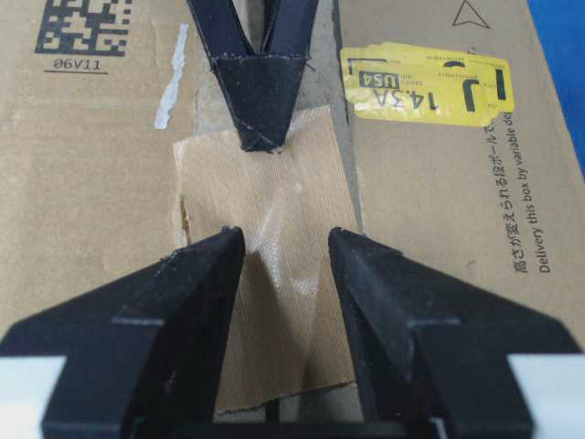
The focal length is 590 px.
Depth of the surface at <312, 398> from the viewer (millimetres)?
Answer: 161 mm
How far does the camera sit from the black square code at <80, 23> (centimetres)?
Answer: 20.5 cm
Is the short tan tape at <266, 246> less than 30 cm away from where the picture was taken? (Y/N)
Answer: Y
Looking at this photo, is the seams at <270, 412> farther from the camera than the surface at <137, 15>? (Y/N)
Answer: N
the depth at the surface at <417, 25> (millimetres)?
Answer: 220 mm
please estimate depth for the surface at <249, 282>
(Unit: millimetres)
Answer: 168 mm
